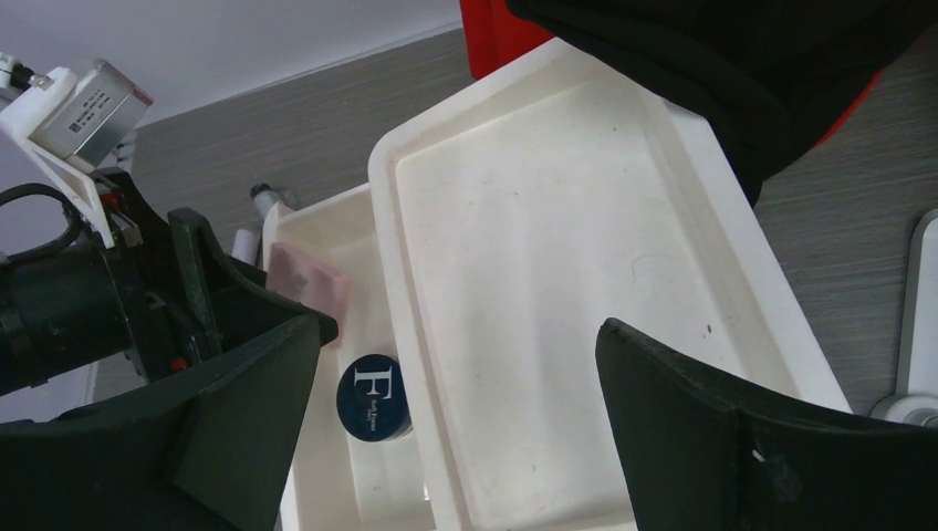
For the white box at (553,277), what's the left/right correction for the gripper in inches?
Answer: right: 2.2 inches
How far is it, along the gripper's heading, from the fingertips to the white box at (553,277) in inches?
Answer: ~3.6 inches
